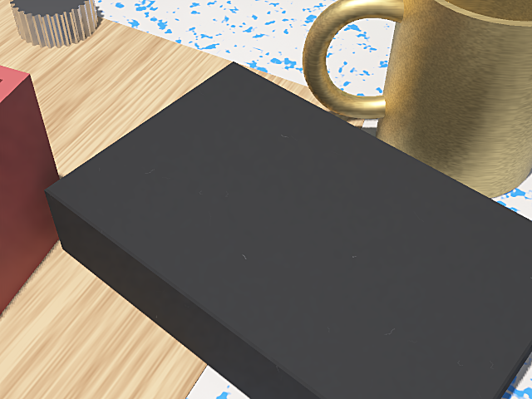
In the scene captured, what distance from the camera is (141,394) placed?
0.235 metres

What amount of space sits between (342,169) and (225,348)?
80 millimetres

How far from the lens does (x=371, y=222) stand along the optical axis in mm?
242

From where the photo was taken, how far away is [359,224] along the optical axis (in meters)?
0.241

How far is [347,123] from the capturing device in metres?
0.277

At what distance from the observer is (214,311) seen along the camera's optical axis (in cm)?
21.6

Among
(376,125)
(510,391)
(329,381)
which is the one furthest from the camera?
(376,125)

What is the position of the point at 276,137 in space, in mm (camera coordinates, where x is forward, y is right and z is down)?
(270, 4, -24)

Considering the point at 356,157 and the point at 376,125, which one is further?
the point at 376,125

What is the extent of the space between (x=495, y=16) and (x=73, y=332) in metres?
0.220

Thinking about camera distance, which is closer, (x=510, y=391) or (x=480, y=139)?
(x=510, y=391)

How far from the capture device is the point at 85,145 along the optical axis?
1.039 ft

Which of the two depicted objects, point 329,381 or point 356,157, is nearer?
point 329,381

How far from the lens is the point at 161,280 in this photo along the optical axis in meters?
0.226

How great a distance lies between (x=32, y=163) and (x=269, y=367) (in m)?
0.111

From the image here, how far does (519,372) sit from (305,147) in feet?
0.364

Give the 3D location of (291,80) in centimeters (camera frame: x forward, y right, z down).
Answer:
(35.3, 1.3, -6.0)

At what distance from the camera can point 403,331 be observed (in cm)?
21.3

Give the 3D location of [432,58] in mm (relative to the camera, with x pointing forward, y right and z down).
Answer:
(258, 62, -52)

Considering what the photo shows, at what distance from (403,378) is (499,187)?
0.125 m

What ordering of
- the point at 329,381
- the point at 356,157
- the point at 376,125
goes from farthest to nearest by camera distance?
the point at 376,125 → the point at 356,157 → the point at 329,381

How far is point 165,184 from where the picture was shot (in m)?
0.253

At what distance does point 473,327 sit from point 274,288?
62 millimetres
